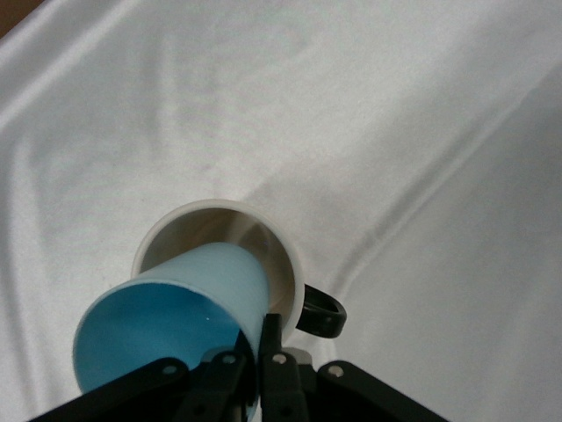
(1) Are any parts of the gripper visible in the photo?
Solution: Yes, its dark jaws are visible at the bottom.
(2) Q: distance between the cloth at (395, 132) and the blue cup at (176, 325), in cm?
Solution: 21.3
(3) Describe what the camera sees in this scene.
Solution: A black gripper reaches in from the bottom of the view, next to a light blue cup that overlaps a white mug with a black handle. Beneath them is a pale, slightly wrinkled cloth, with a small brown patch in the top left corner.
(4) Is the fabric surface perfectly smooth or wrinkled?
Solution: It is slightly wrinkled, with soft creases.
(5) At what distance from the camera does the surface at (448, 113) appear, in cm?
Solution: 27.0
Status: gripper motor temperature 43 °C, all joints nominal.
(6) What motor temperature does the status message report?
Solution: 43 °C
